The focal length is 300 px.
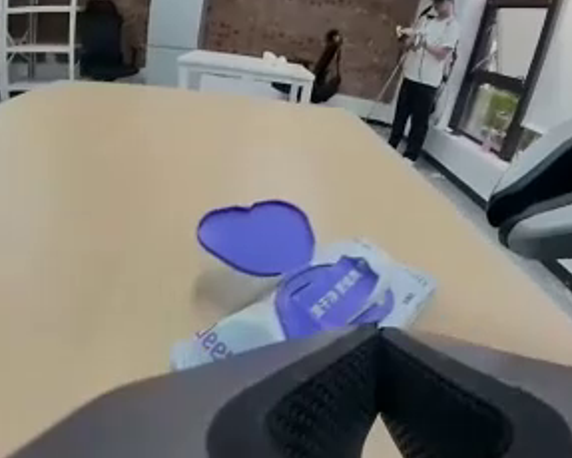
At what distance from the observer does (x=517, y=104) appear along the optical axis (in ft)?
6.693

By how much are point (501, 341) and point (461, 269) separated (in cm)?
11.5

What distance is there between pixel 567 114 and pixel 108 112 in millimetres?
2838

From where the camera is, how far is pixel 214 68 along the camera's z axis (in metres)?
1.657

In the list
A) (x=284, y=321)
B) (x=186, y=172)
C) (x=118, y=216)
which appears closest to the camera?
(x=284, y=321)

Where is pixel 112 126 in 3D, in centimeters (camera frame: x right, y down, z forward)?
(-38.1, -20.4, 61.9)

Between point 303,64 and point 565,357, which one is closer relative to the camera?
point 565,357

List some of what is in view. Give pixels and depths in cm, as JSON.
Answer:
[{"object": "pack", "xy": [319, 299], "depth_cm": 21.9}]

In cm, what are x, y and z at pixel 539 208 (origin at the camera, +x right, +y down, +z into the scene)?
(11.5, -0.6, 10.6)

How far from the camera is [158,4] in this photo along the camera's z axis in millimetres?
2679

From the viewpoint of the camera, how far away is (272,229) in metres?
0.279

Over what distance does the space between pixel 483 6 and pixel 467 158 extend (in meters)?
1.851

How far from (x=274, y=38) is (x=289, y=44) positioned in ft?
0.740

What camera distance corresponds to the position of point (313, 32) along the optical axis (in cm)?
350.8

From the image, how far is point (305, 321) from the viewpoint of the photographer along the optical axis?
0.693 ft

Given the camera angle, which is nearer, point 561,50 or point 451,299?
point 451,299

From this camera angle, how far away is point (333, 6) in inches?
129.83

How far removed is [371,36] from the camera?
352.5 centimetres
